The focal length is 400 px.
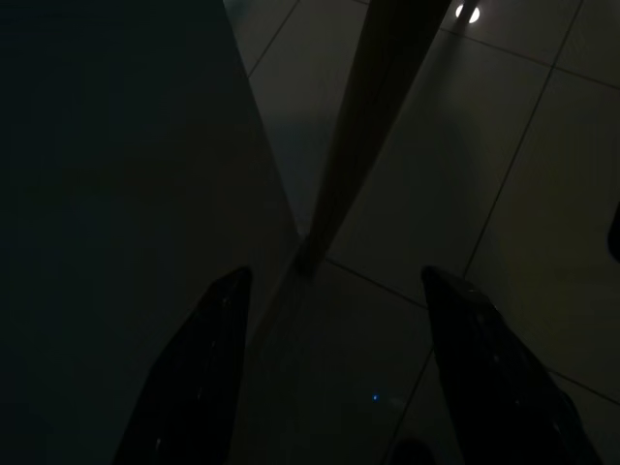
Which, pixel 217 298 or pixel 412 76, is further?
pixel 412 76

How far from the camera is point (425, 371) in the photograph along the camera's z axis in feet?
2.222

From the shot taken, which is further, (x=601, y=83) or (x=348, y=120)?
(x=601, y=83)

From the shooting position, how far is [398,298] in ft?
2.373

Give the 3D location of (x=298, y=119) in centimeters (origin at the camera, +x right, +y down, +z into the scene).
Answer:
(-2.9, -23.8, 83.9)

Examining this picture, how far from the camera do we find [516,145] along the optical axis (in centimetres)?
80.2

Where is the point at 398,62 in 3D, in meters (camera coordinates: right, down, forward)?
(0.059, -0.115, 0.267)

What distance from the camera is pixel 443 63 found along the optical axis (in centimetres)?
85.8

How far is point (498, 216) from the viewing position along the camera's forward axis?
76.5 cm

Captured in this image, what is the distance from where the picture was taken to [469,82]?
843 mm

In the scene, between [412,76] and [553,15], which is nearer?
[412,76]

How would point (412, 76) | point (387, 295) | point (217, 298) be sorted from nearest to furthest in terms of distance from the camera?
point (217, 298) → point (412, 76) → point (387, 295)

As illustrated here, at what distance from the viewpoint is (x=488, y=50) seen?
86.0 centimetres

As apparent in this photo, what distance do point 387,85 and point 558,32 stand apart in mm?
819

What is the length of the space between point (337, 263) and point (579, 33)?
736 mm

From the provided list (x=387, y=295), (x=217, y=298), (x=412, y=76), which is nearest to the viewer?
(x=217, y=298)

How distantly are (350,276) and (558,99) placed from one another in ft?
1.903

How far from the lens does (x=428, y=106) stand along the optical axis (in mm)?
835

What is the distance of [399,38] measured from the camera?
25.1 cm

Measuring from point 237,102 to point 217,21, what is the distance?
0.067 m

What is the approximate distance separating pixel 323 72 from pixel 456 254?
1.581ft

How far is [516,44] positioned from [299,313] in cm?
74.5

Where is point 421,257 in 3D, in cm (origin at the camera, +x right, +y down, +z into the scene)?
(20.7, 4.9, 74.7)
